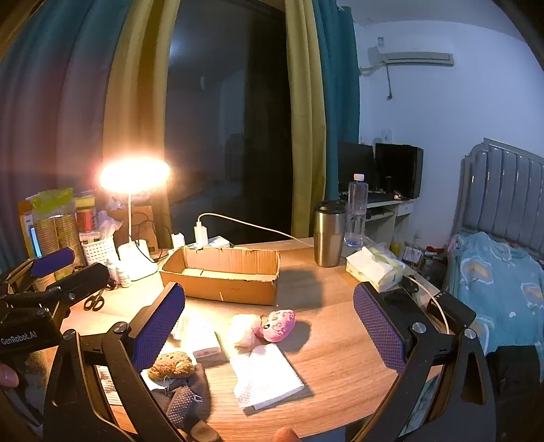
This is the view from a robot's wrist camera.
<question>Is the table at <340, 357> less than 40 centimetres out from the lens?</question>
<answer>Yes.</answer>
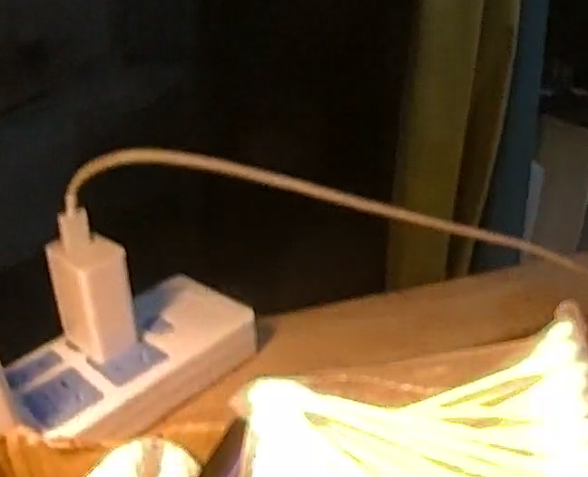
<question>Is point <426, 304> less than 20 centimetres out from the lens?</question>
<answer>No.</answer>
